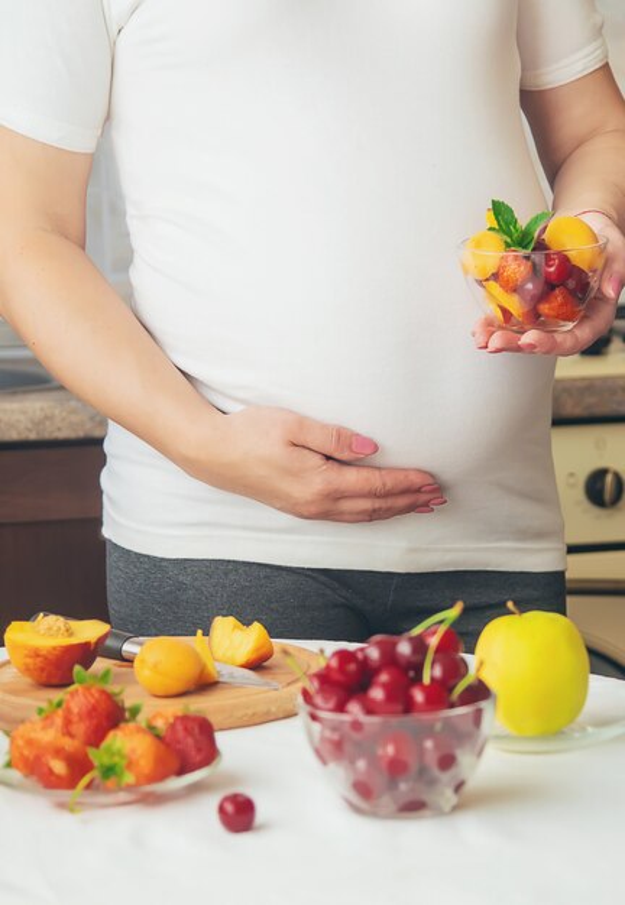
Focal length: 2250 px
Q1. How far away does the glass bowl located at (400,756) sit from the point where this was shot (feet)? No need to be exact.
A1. 4

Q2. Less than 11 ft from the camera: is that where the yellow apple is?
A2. yes

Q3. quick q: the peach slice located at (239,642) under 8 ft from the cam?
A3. yes

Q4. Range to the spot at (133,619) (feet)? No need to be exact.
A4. 6

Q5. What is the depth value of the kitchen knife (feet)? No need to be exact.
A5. 5

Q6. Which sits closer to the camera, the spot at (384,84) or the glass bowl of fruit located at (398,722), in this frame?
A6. glass bowl of fruit located at (398,722)

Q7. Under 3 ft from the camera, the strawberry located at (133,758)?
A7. no

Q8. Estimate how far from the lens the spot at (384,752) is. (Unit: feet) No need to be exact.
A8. 4

